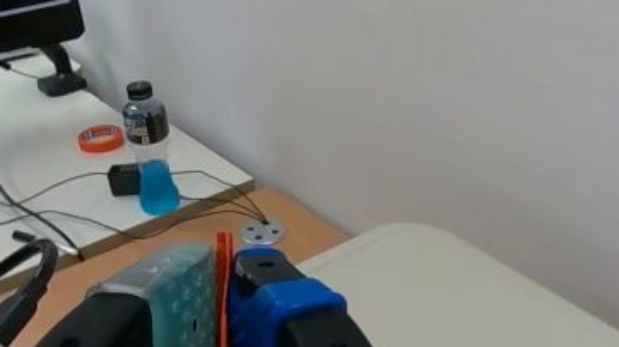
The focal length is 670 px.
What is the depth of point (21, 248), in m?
1.066
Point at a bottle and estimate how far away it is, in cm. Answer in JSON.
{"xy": [144, 113], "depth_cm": 105.7}
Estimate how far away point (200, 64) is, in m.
1.264
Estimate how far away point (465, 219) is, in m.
0.862
